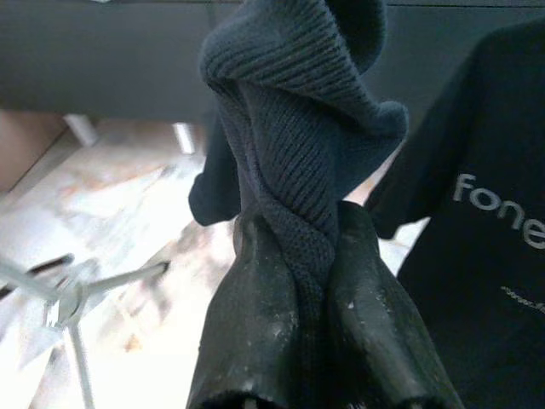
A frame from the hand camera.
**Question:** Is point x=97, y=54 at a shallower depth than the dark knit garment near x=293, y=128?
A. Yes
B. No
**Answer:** B

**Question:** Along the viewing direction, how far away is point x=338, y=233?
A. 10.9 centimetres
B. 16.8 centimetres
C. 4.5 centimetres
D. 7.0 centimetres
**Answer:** D

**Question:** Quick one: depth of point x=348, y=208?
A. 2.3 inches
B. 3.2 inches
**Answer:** B

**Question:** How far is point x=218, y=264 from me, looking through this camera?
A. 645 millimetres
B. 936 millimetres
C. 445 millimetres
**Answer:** B

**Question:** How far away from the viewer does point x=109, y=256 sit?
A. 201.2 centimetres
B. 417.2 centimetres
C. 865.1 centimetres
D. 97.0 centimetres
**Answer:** D

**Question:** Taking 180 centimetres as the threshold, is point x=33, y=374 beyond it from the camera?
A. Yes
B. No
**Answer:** B

